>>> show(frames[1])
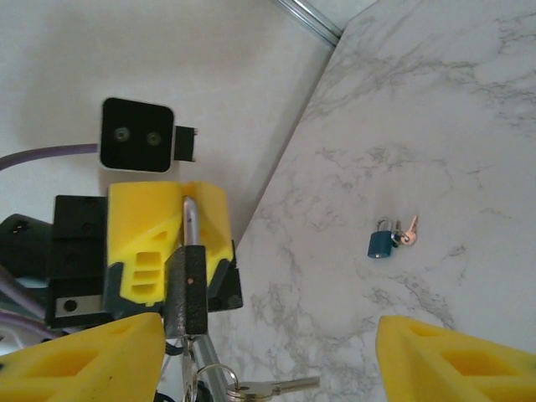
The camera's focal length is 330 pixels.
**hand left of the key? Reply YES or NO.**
YES

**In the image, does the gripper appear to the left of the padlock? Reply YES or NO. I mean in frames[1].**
YES

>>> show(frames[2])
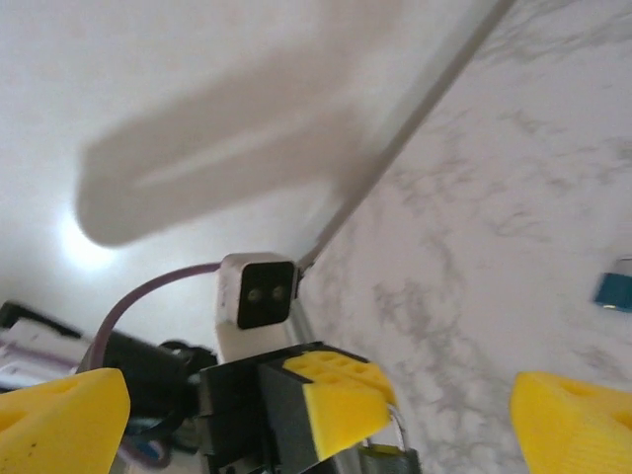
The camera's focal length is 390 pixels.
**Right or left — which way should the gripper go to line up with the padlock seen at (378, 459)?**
right

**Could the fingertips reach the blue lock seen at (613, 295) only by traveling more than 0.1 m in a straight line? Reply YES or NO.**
YES

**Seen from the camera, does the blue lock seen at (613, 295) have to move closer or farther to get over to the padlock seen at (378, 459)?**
closer

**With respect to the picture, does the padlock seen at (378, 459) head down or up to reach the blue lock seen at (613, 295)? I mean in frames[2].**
up

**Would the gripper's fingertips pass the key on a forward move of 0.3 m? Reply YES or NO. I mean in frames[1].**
YES

